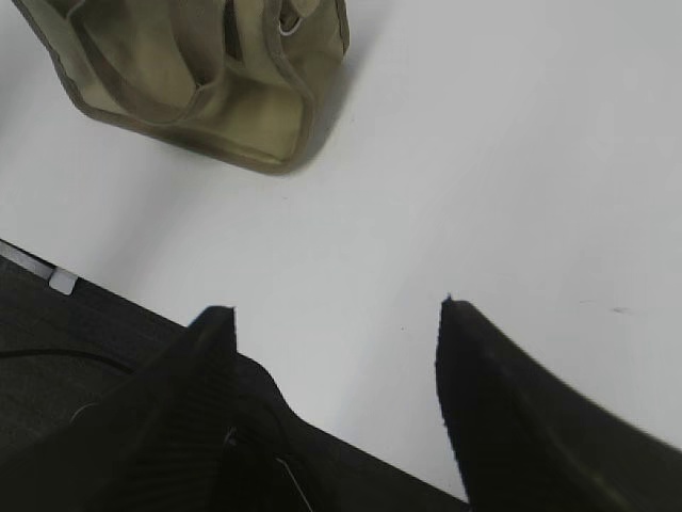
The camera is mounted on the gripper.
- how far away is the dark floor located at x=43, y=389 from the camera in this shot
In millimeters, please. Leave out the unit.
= 1073
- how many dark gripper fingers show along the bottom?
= There are two gripper fingers.
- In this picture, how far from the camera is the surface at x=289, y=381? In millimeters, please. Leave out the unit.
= 426
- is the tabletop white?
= Yes, it's white.
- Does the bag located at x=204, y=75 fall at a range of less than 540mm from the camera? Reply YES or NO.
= YES
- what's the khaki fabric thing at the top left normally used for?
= It looks like a bag, used for carrying things.
